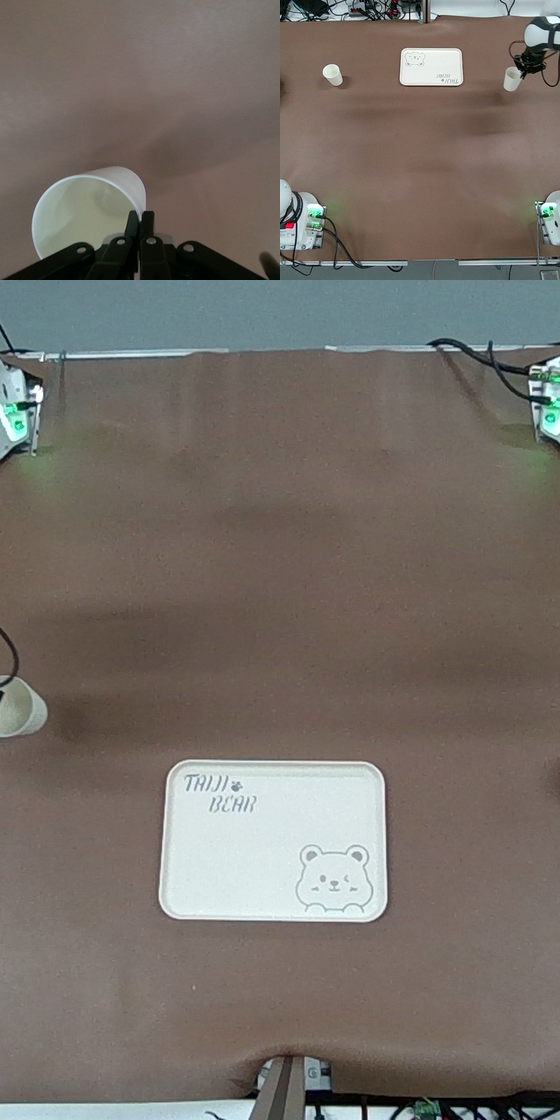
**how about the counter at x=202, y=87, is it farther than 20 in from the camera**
no

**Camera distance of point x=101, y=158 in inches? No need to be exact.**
Maybe 12 in.

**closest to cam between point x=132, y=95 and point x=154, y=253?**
Point x=154, y=253.

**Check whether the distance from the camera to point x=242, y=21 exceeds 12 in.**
no

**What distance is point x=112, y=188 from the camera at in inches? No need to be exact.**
10 in.

